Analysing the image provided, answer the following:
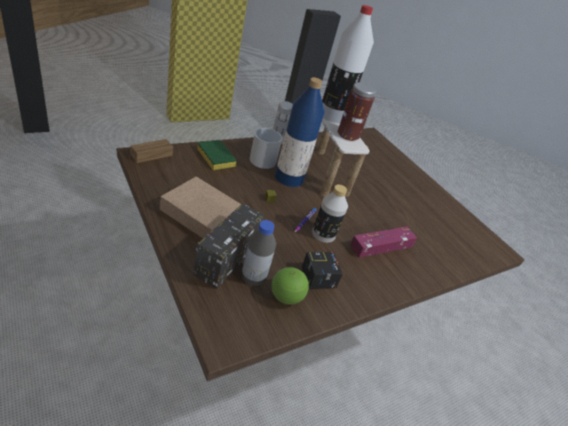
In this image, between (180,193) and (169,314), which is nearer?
(180,193)

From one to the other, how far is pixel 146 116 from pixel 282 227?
1971mm

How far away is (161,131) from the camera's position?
2.643 metres

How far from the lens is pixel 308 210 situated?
46.50 inches

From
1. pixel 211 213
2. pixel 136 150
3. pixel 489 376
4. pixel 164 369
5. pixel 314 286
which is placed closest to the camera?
pixel 314 286

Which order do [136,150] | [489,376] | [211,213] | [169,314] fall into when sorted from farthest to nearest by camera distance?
[489,376], [169,314], [136,150], [211,213]

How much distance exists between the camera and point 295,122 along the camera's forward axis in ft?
3.698

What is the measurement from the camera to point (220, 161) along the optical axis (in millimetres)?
1224

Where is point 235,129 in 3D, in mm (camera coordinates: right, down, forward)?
(-325, -564, 2866)

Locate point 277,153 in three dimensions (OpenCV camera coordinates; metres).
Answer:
(-0.020, -0.180, 1.279)

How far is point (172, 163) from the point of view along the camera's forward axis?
3.967 feet

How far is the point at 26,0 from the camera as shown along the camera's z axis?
194.9 cm

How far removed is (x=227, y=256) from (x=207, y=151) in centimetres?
48.0

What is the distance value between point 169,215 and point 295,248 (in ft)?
1.041

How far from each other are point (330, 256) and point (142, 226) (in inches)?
50.13

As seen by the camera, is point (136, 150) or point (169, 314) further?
point (169, 314)

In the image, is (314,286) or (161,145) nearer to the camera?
(314,286)

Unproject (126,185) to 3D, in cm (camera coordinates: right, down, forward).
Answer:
(-81.1, -14.4, 219.5)

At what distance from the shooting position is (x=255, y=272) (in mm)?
910

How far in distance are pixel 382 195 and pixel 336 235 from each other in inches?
10.91

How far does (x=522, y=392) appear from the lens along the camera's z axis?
1.753 metres

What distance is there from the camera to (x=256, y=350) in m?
0.817

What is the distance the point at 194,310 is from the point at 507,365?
158.3cm
